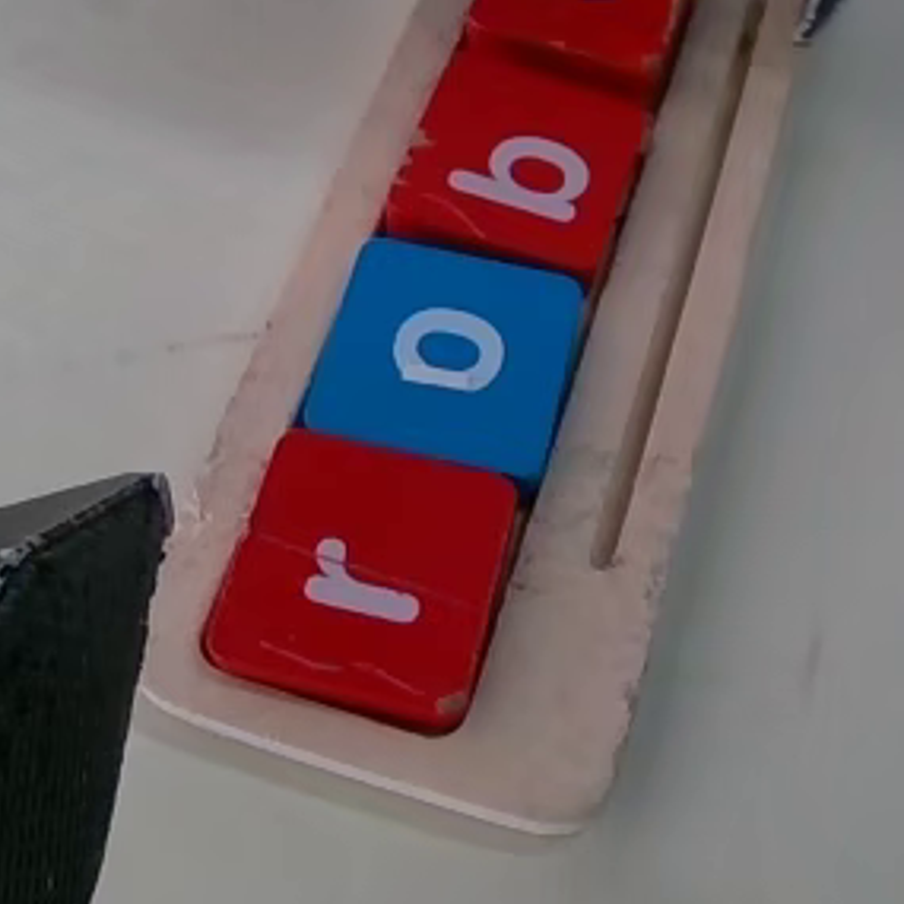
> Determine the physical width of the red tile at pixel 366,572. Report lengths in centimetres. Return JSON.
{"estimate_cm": 3.1}
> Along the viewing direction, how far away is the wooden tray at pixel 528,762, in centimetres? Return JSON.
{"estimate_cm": 14.2}
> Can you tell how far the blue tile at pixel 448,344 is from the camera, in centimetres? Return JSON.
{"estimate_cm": 16.1}
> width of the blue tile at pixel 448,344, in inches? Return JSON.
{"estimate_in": 1.2}
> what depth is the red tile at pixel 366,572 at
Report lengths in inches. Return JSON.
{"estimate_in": 5.8}
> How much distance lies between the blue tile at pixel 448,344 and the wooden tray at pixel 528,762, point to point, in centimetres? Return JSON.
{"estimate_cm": 5.3}
